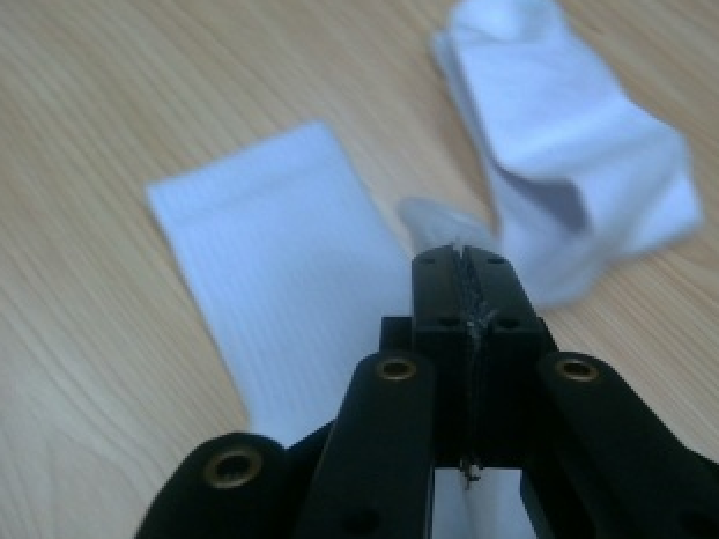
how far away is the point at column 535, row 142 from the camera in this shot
In camera coordinates, the point at column 535, row 142 has a depth of 18.6 centimeters.
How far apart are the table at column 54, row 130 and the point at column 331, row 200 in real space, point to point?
Straight-line distance, the table at column 54, row 130 to the point at column 331, row 200: 10.8 centimeters.
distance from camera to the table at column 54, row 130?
The distance between the lens and the table at column 54, row 130 is 19.9 centimeters.
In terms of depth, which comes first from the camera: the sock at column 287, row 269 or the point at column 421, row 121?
Comparing how far the sock at column 287, row 269 and the point at column 421, row 121 are from the camera, the nearer is the sock at column 287, row 269.
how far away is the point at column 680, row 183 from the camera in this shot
The range from the camera to the point at column 680, row 183 is 18.1 centimeters.
